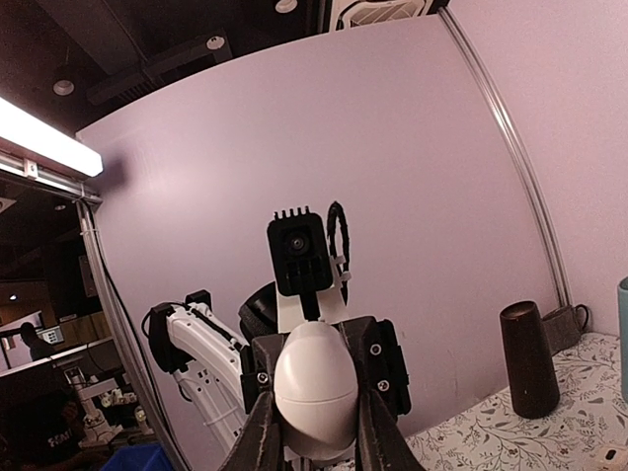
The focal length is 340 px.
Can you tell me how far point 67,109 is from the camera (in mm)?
2253

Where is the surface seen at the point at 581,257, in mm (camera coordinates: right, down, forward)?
(627, 52, 619)

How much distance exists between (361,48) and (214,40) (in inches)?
83.74

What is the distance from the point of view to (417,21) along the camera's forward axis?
2.492 ft

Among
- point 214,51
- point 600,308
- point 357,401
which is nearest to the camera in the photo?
point 357,401

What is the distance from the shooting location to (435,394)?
26.74 inches

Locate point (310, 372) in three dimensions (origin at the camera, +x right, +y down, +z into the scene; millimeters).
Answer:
(-1, 36, 84)

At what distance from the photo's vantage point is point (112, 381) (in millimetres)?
687

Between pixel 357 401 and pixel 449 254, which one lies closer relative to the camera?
pixel 357 401

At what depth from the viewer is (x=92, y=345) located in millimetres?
682

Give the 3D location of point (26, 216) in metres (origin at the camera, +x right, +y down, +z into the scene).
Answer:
(-3.119, -0.198, 2.722)

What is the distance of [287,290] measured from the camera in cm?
21.5

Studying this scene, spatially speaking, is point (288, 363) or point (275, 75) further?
point (275, 75)

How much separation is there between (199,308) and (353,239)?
1.198 feet

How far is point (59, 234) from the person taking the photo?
3509 millimetres

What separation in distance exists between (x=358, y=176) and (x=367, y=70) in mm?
271

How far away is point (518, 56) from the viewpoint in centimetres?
59.7

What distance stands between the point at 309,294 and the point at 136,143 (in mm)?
674

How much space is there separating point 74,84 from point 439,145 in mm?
2311

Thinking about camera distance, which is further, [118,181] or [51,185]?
[118,181]

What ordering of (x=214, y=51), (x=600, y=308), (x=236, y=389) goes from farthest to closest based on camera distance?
(x=214, y=51) > (x=600, y=308) > (x=236, y=389)

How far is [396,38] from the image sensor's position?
2.459 ft

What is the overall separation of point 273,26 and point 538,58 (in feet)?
8.989
